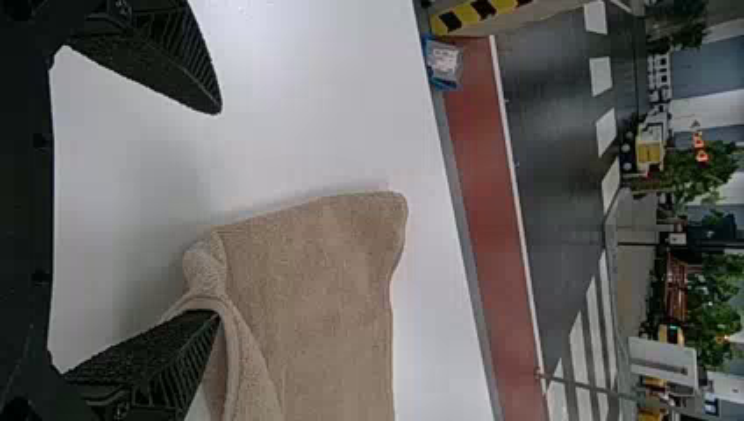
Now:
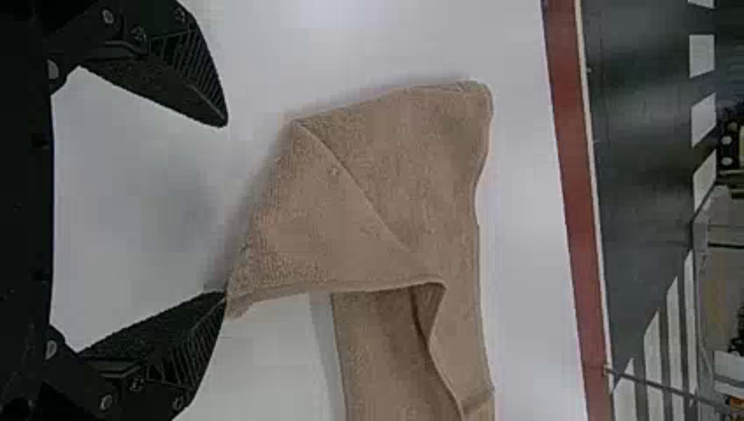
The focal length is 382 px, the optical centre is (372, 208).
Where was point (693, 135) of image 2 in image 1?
[599, 148]
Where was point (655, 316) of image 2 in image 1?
[578, 316]
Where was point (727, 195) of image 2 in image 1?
[630, 197]
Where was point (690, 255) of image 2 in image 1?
[603, 254]
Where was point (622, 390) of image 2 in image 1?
[553, 394]
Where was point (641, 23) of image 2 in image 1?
[549, 52]
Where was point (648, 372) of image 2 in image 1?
[576, 371]
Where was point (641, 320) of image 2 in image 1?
[565, 317]
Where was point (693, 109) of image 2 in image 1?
[597, 126]
